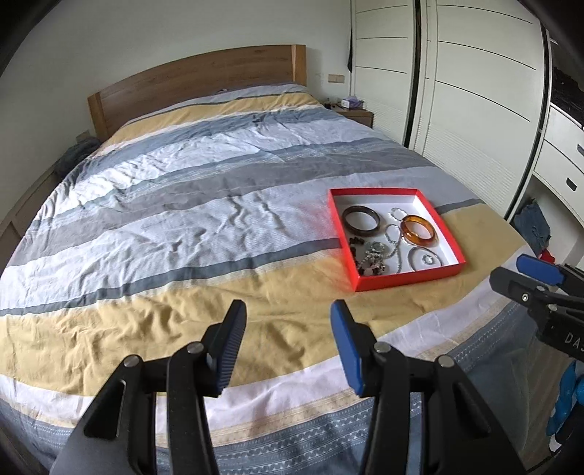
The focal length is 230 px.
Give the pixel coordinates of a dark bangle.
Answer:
[361, 218]

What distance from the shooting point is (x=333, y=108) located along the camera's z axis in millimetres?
1611

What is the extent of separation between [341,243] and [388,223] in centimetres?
12.3

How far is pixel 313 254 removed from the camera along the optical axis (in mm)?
350

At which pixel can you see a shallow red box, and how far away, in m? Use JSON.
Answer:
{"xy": [394, 282], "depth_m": 0.291}

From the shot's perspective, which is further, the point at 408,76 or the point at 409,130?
the point at 409,130

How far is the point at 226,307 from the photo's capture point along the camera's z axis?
0.289 m

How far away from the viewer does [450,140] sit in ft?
3.242

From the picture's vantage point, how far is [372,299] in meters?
0.284

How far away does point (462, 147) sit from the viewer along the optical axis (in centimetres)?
92.6

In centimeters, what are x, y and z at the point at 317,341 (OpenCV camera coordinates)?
(3.4, 11.5, 25.2)

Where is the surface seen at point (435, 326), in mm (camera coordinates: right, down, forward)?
(197, 108, 241)

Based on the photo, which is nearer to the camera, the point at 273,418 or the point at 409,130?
the point at 273,418

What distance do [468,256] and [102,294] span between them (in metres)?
0.674

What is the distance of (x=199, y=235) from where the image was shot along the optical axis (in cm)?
38.9

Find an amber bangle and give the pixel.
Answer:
(419, 229)

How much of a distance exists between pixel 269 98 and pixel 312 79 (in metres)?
0.698

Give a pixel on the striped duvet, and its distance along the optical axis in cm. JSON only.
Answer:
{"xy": [183, 219], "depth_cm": 41.9}

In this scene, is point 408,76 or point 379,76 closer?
point 408,76

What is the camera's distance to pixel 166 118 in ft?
3.589

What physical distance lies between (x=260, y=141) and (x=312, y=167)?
29.7 cm
